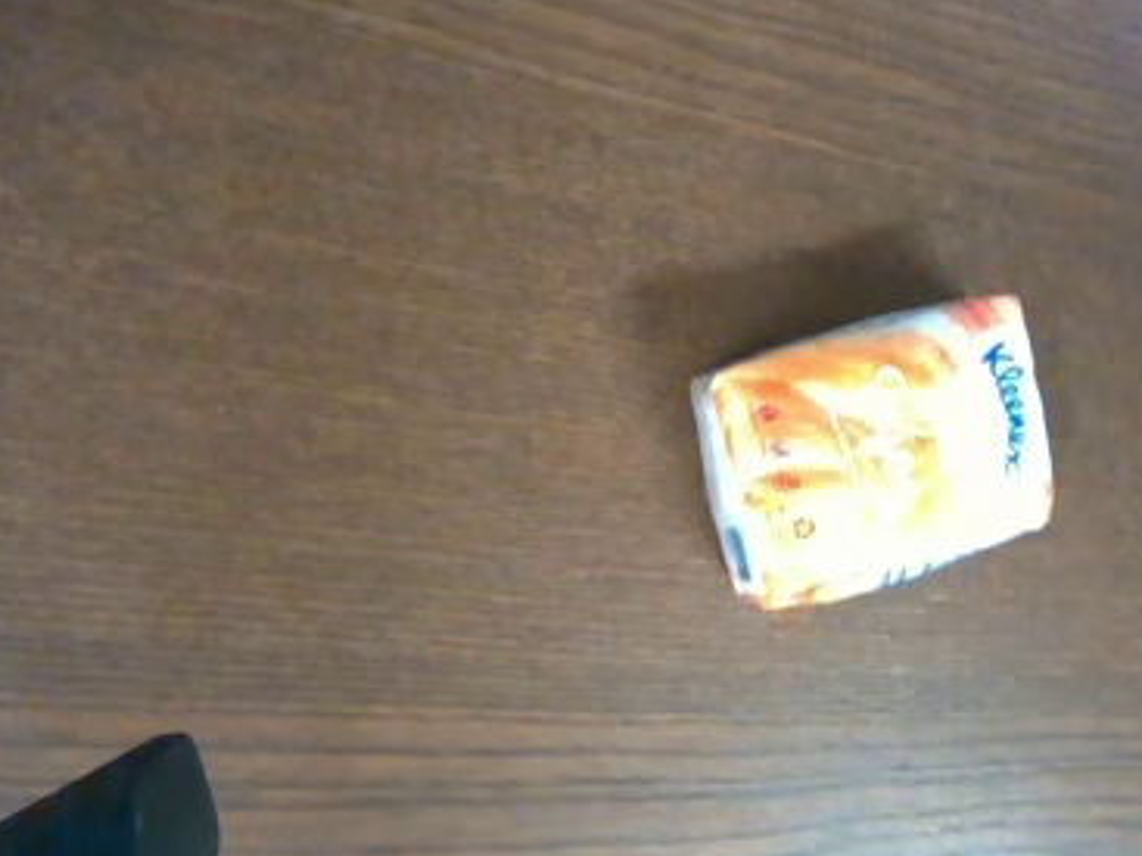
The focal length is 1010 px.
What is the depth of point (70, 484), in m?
0.199
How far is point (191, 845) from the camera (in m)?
0.092
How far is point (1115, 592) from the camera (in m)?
0.263
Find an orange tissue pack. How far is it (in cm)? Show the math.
Position in the image: (879, 468)
Opposite edges: (709, 501), (1041, 406)
Span in the image = √((1041 − 709)² + (501 − 406)²) = 345 px
Real span ≈ 7.7 cm
Depth = focal length × real span / span in the image = 1010 × 7.7 / 345 = 22.5 cm
